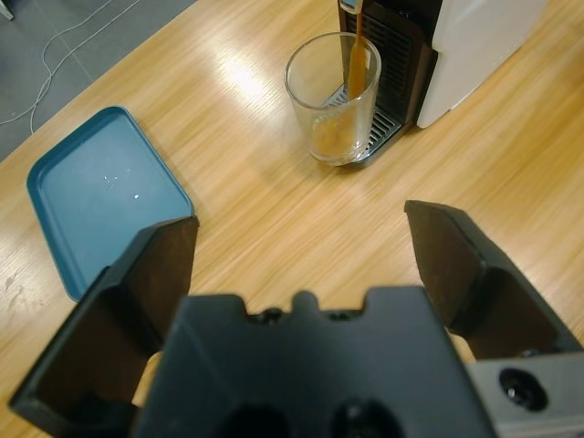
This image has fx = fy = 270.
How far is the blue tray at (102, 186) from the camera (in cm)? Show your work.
Real size ≈ 16.9 cm
Edge pixels: (46, 237), (157, 153)
Size in pixels = √((157 - 46)² + (237 - 153)²) = 139 px
Distance = focal length × real size / size in pixels = 270 × 16.9 / 139 = 32.8 cm
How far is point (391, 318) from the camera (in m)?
0.05
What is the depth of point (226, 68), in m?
0.36
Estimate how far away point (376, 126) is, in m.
0.27
